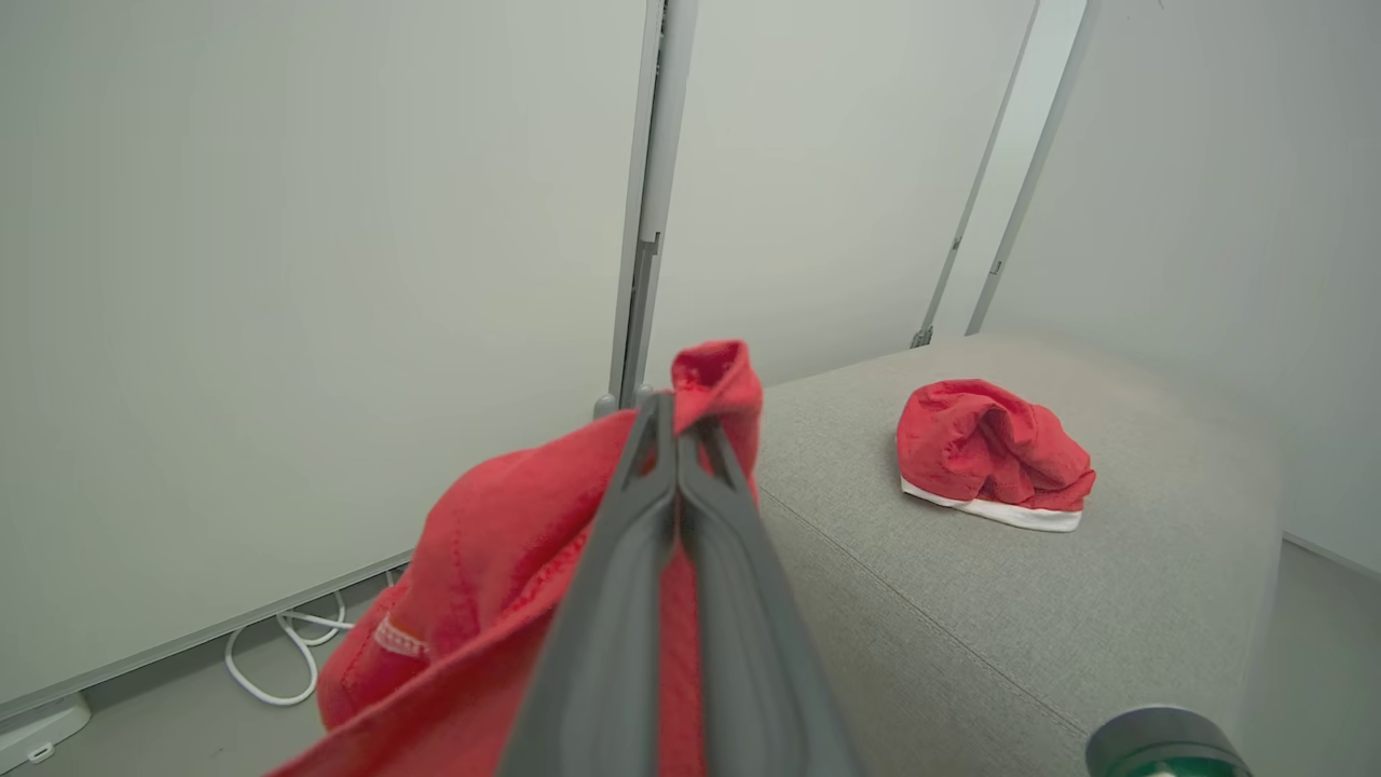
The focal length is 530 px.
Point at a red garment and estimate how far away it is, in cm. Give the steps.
Pixel: (989, 460)
Edge pixels: (979, 513), (1012, 394)
Span in the image = sqrt((1012 - 979)^2 + (513 - 394)^2) = 123 px
True span ≈ 11.9 cm
Depth = focal length * true span / span in the image = 530 * 11.9 / 123 = 51.3 cm
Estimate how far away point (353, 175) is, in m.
0.50
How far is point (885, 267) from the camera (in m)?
1.28
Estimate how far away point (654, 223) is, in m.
0.78
